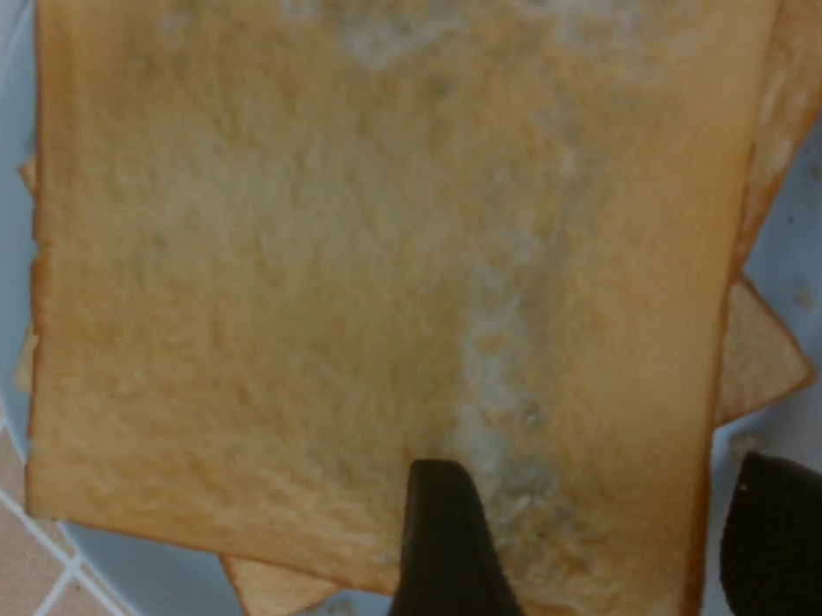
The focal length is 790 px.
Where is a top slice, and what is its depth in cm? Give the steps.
Position in the image: (299, 263)
Edges: (33, 314), (772, 314)
Apparent size = 772 - 33 = 739 px
True size ~ 12.4 cm
Depth = focal length * true size / apparent size = 790 * 12.4 / 739 = 13.3 cm
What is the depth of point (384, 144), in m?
0.12
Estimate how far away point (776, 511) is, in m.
0.11
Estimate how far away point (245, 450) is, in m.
0.13
